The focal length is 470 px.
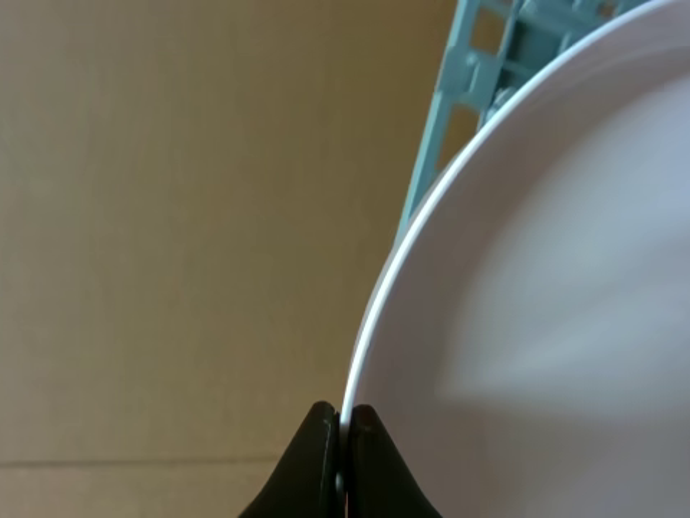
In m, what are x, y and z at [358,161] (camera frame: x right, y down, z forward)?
(0.012, -0.086, 0.413)

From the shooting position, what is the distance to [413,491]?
0.061 meters

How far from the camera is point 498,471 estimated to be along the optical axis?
132 mm

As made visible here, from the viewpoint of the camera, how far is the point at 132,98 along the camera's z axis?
340 millimetres

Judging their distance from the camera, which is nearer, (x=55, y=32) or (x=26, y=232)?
(x=55, y=32)

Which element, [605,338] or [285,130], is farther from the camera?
[285,130]

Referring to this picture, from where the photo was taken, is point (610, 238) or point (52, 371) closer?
point (610, 238)

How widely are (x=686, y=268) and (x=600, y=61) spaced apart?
0.062 meters

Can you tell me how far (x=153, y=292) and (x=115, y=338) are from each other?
1.96 inches

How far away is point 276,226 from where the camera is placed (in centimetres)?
40.6

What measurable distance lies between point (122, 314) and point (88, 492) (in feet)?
0.583

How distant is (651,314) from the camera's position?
125 mm

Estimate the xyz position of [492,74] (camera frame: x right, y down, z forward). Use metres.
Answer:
(0.100, -0.126, 0.317)

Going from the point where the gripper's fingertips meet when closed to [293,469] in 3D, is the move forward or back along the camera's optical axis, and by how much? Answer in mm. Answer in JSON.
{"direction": "back", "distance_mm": 29}

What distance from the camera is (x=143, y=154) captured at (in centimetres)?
35.3

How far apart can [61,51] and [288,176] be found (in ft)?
0.596

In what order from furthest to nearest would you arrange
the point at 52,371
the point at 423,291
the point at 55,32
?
1. the point at 52,371
2. the point at 55,32
3. the point at 423,291

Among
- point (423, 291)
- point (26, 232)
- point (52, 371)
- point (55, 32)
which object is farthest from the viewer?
point (52, 371)

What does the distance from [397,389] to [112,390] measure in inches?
14.20

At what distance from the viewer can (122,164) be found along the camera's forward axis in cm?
35.0

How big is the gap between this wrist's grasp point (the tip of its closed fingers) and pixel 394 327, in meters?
0.030

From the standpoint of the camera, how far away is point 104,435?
0.408 m

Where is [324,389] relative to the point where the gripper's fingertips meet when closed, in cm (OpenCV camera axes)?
(-2.0, 9.8, 37.8)

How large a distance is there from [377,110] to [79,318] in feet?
0.985

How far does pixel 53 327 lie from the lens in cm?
36.6

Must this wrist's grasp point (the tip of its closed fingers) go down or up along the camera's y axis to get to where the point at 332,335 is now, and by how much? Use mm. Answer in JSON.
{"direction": "down", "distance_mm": 41}

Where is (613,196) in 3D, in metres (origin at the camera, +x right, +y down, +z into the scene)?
(0.067, -0.016, 0.116)
